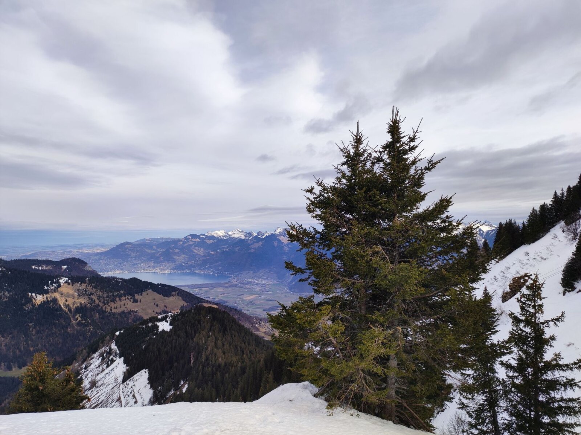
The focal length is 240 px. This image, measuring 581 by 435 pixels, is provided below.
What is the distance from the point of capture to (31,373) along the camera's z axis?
74.8 ft

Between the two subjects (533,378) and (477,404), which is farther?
(477,404)

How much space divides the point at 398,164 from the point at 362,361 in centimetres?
809

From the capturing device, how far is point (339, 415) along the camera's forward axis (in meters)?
10.3

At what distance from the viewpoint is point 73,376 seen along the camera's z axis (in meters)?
26.0

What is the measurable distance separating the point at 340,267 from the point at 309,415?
20.7 ft

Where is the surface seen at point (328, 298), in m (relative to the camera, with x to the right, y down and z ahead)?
(1.91, 4.05, 12.16)

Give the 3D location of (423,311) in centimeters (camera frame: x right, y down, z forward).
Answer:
(600, 425, 1093)

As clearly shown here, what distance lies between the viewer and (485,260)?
984cm

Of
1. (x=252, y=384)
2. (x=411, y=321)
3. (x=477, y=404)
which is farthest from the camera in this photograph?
(x=252, y=384)

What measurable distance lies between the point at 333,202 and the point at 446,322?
6896 mm

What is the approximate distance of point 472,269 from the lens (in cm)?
992

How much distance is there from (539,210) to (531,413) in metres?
77.9

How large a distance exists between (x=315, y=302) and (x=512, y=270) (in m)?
60.0

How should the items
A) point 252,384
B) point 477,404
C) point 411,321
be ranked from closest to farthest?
point 411,321 < point 477,404 < point 252,384

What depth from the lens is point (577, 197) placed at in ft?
181

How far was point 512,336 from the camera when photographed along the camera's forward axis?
35.4 feet

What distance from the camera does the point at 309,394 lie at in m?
12.9

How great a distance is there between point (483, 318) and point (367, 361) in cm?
499

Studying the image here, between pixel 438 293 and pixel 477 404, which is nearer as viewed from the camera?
pixel 438 293

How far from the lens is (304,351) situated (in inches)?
387

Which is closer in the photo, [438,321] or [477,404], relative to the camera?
[438,321]

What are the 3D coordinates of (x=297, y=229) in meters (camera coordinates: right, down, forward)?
(0.32, 0.56, 11.35)
